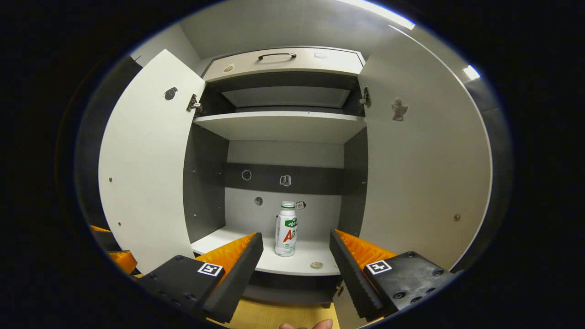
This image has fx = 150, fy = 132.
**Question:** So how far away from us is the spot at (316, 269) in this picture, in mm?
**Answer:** It's about 320mm away.

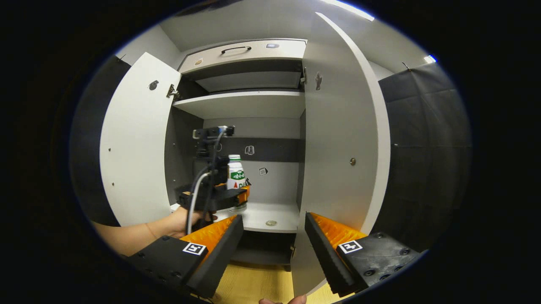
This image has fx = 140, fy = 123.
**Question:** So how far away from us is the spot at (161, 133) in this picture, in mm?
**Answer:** It's about 341mm away.

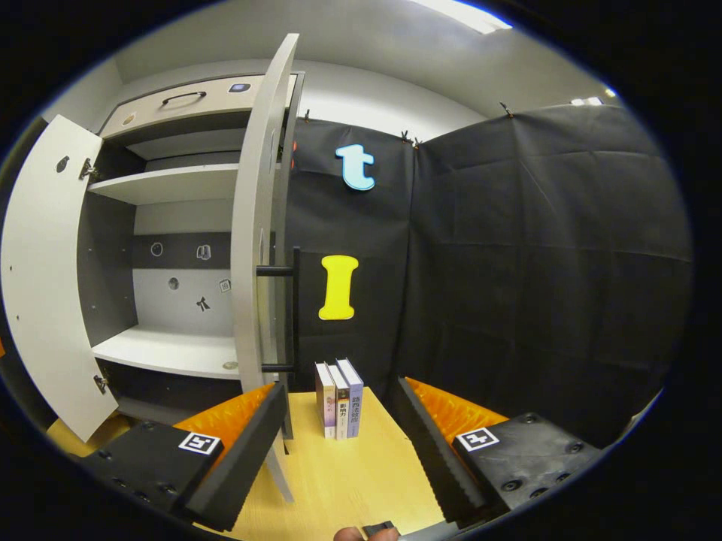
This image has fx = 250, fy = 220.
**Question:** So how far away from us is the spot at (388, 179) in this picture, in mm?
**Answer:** It's about 1080mm away.

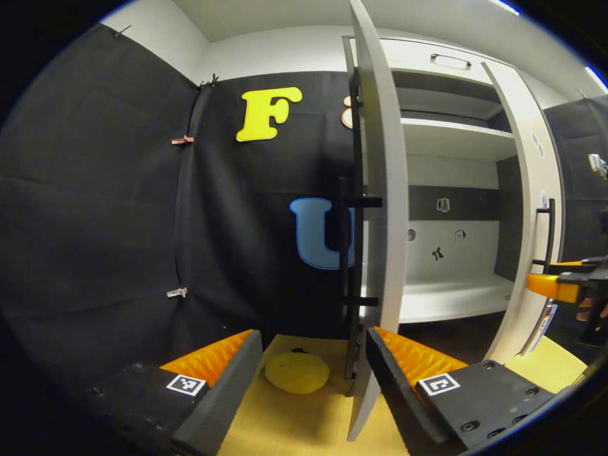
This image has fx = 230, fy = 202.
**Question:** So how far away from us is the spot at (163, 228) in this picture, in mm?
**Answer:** It's about 757mm away.

